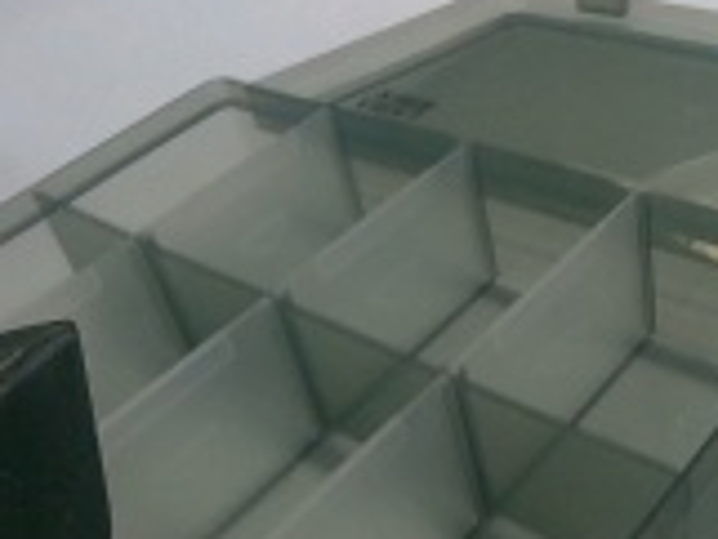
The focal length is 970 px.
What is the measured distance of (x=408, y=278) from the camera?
0.759 ft

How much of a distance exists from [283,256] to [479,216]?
0.185ft

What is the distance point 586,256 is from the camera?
0.19 m

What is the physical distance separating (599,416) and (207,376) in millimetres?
84

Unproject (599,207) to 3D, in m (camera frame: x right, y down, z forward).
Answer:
(0.054, -0.014, 0.214)

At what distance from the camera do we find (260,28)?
1.433 ft

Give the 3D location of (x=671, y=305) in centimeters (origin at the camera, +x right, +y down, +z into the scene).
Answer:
(7.2, 0.8, 21.8)

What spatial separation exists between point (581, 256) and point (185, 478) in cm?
9.1

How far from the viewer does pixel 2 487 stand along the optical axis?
0.229 ft

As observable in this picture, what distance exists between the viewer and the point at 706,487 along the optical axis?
141 mm

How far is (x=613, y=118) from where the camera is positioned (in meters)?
0.30

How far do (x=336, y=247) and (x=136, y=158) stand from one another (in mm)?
95

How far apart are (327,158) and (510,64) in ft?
0.37

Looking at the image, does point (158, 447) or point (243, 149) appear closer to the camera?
point (158, 447)

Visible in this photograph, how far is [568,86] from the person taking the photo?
328mm

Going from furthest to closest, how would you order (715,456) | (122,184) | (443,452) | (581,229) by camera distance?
(122,184) > (581,229) > (443,452) > (715,456)

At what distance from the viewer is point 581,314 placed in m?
0.20

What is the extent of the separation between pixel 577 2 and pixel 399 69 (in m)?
0.07

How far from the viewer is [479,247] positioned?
0.810ft

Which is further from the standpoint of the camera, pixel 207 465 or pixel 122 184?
pixel 122 184

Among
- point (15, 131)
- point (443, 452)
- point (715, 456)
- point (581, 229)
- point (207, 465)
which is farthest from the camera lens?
point (15, 131)

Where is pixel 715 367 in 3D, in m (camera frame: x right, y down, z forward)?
(0.081, 0.022, 0.211)

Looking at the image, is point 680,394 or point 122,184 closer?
point 680,394
